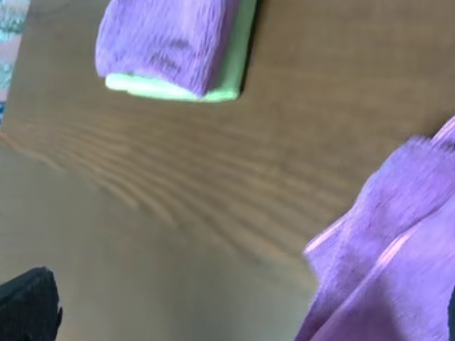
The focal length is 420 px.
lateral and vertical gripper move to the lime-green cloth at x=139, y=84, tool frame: 98 millimetres left / 26 millimetres down
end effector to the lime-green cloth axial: 279 millimetres
